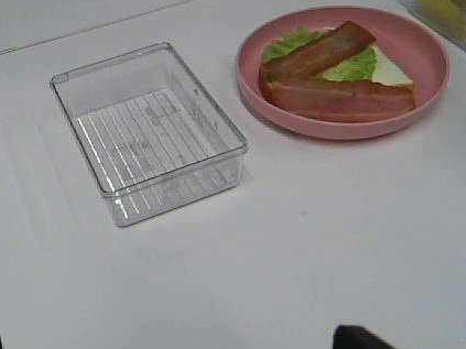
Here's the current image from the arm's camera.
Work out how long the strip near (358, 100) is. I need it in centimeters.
approx. 13.1 centimetres

